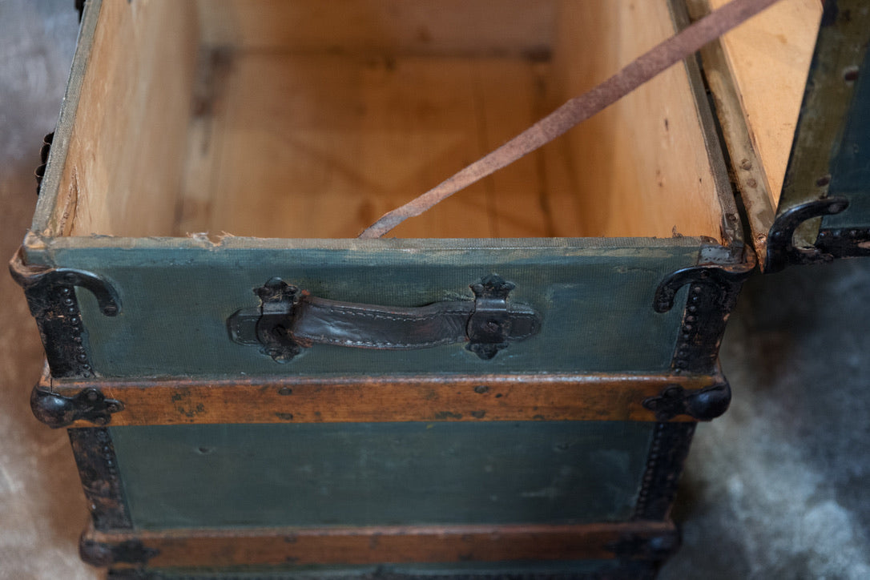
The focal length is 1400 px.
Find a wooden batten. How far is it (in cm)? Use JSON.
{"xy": [382, 400], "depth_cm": 106.4}
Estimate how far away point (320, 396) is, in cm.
105.8
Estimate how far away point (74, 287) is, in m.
0.962
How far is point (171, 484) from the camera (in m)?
1.132
